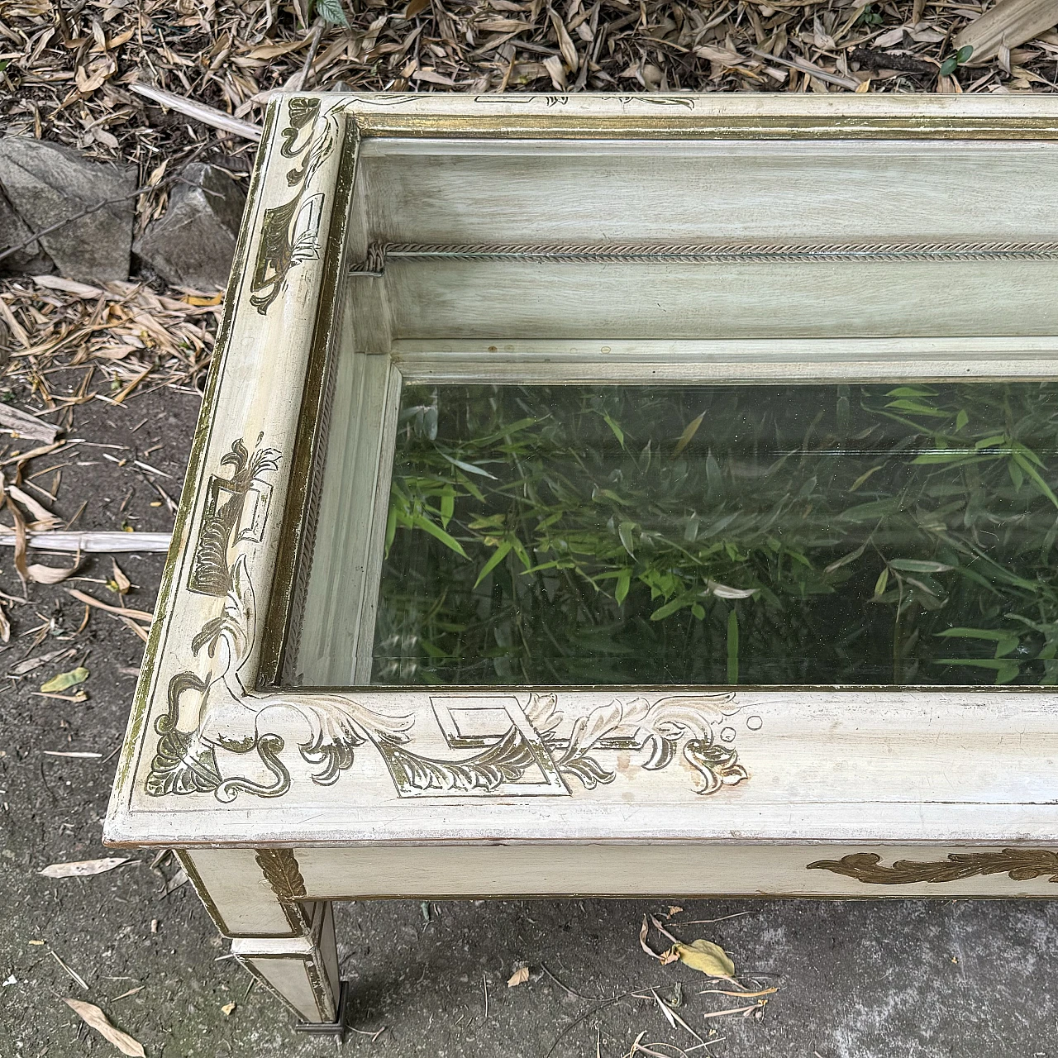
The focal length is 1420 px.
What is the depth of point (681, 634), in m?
1.223
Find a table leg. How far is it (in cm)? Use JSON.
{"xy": [271, 922], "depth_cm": 107.4}
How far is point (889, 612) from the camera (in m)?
1.244
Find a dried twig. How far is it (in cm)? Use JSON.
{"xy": [198, 111], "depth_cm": 179.5}
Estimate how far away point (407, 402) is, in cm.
136.7
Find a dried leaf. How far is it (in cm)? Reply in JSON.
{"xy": [83, 868], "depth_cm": 140.6}
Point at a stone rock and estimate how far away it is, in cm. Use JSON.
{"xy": [196, 230], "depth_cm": 178.1}
